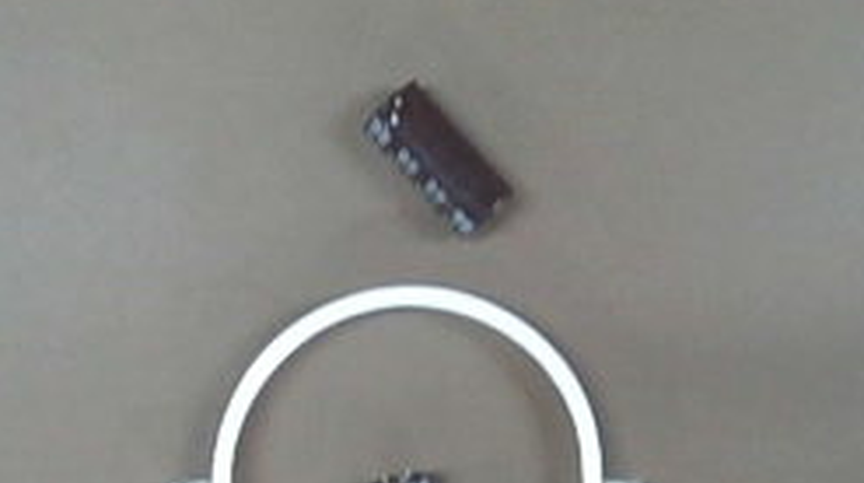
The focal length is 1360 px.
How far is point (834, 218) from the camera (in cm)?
57.5
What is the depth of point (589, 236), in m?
0.574
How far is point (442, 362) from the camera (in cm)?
58.0
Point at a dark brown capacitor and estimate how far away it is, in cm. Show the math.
Location: (435, 166)
Opposite edges: (383, 99), (494, 220)
Span in the image = √((494 - 383)² + (220 - 99)²) = 164 px
True span ≈ 6.6 cm
Distance = focal length × true span / span in the image = 1360 × 6.6 / 164 = 54.7 cm
